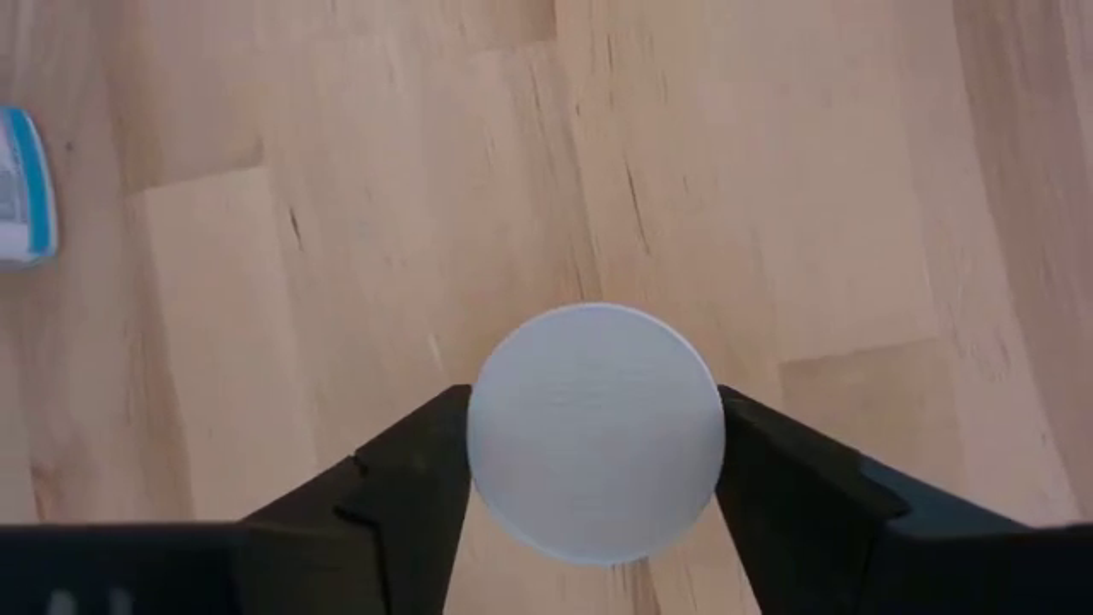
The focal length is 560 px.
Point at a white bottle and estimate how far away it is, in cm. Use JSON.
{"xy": [28, 210], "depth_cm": 16.2}
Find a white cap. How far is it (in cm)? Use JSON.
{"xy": [593, 415], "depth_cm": 9.5}
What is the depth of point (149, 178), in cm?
16.9
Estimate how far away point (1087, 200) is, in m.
0.155
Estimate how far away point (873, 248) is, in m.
0.158
